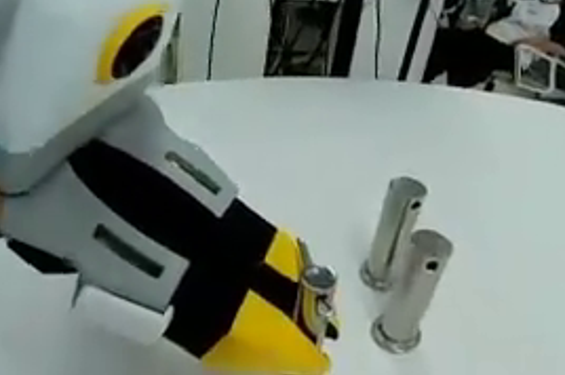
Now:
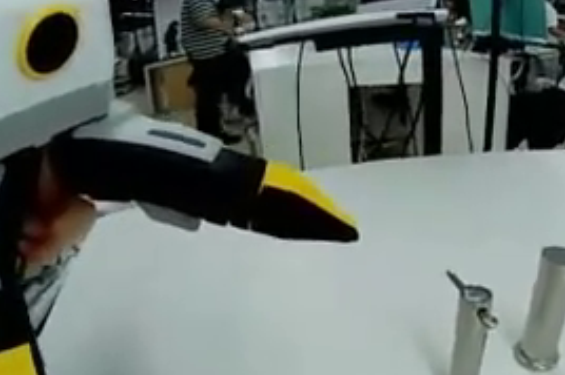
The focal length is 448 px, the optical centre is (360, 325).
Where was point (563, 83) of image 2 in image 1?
[494, 25]
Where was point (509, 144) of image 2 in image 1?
[426, 74]
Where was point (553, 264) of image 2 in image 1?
[401, 194]
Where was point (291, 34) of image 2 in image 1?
out of view
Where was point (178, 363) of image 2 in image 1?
hidden
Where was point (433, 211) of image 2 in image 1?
[316, 131]
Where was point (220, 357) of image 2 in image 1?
hidden
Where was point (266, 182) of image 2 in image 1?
moved
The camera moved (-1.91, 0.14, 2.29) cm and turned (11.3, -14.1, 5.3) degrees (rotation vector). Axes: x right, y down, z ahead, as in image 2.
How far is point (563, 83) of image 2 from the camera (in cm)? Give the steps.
Match in image 1: (494, 25)
Lens distortion: too large to triangulate
Estimated depth ≈ 193.1 cm
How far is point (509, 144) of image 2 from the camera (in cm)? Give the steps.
Match in image 1: (426, 74)
Lens distortion: too large to triangulate
Estimated depth ≈ 213.8 cm
